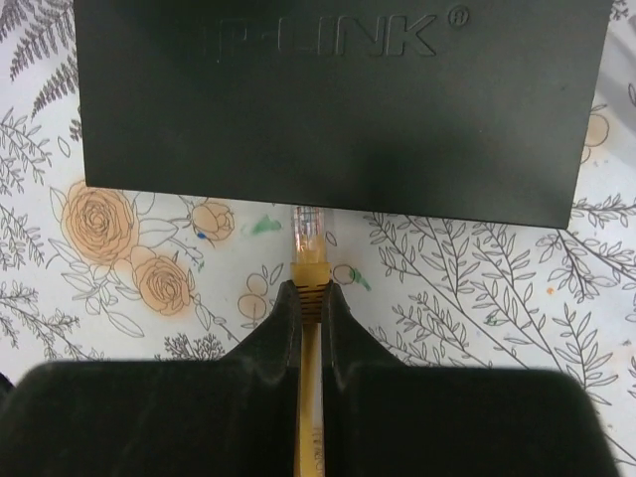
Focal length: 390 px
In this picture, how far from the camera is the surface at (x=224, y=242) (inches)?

roughly 6.3 inches

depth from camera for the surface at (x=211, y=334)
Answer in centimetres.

roughly 17.0 centimetres

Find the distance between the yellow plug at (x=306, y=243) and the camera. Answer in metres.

roughly 0.138 metres

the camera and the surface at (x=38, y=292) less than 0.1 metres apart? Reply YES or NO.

NO

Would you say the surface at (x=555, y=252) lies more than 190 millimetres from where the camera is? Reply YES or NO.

NO

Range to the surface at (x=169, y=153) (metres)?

roughly 0.130 metres

